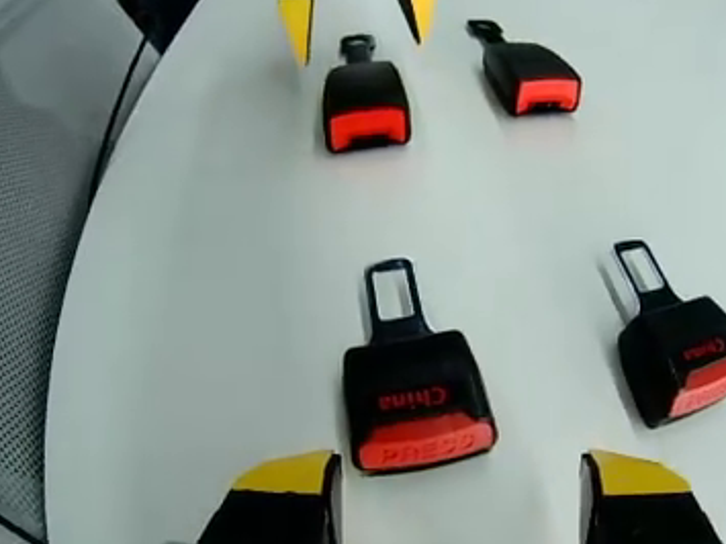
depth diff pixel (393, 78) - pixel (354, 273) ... 4.5 cm
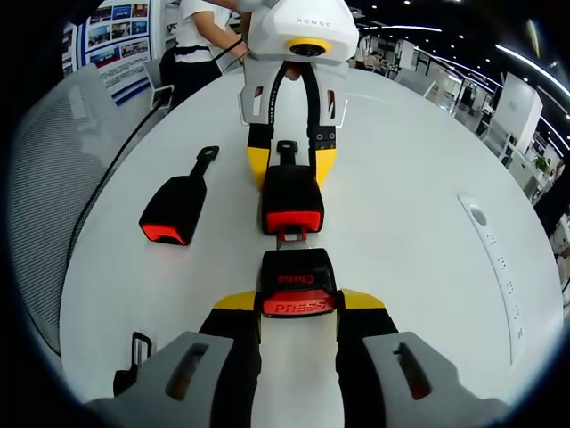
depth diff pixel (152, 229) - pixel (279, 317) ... 2.4 cm
